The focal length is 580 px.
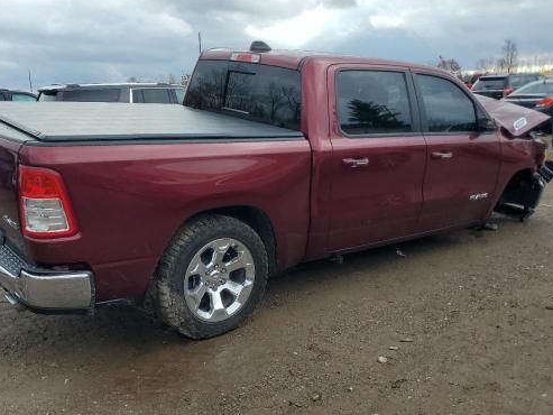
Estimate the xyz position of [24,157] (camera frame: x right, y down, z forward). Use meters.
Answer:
(-1.27, -0.25, 2.84)

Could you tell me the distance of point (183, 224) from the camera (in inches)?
137

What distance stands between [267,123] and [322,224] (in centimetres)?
85

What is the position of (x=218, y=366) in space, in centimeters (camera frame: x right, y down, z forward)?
(-35, 94, 343)

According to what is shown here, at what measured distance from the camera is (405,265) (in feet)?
17.1

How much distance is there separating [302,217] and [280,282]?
993mm

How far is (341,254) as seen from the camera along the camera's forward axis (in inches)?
178

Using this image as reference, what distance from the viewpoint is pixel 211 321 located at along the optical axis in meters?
3.67

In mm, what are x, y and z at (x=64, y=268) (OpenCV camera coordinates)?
(-1130, 326, 3035)

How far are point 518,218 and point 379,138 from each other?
117 inches

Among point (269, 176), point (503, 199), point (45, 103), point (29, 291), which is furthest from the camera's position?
point (503, 199)

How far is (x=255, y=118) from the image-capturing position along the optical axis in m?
4.42

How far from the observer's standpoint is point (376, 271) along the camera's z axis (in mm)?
5036

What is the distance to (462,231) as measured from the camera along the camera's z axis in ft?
20.7

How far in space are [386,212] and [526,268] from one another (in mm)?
1477

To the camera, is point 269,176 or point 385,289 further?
point 385,289

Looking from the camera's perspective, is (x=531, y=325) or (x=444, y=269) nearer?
(x=531, y=325)

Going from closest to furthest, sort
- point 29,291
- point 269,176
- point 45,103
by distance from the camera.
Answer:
point 29,291
point 269,176
point 45,103

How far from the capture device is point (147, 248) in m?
3.27

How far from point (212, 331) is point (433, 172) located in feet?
7.77

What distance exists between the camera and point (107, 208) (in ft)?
10.0

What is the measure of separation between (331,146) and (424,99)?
1306 millimetres

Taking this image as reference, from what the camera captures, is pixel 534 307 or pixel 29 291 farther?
pixel 534 307
